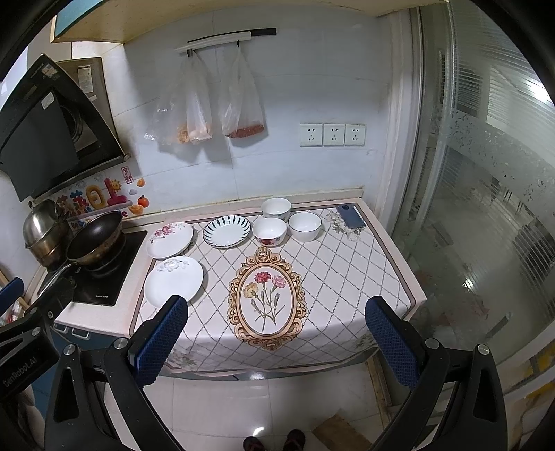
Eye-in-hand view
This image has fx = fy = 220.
**where is the plain white plate located at (x=180, y=274) relative to the white bowl located at (x=305, y=224) in camera left/right, up/down, forward/back terms?
A) 423 millimetres to the right, then 170 millimetres down, then 107 millimetres back B) 423 millimetres to the left, then 170 millimetres up, then 107 millimetres back C) 423 millimetres to the left, then 170 millimetres down, then 107 millimetres back D) 423 millimetres to the right, then 170 millimetres up, then 107 millimetres back**
C) 423 millimetres to the left, then 170 millimetres down, then 107 millimetres back

**Is the white bowl located at (x=305, y=224) too wide to fit between the fingers when they open to 300 millimetres?
A) Yes B) No**
B) No

